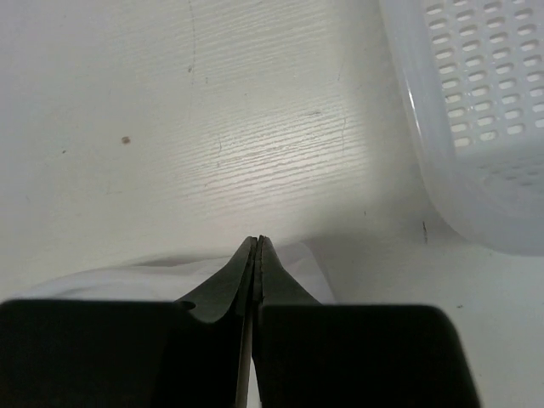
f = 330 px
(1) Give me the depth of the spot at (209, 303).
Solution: ~77 millimeters.
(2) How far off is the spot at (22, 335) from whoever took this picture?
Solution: ~32 millimeters.
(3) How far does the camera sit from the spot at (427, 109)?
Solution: ~217 millimeters.
